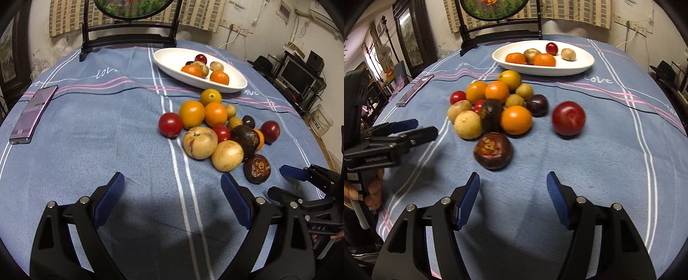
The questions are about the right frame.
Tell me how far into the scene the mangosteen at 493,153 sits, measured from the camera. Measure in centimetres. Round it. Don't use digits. thirteen centimetres
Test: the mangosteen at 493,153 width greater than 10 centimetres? no
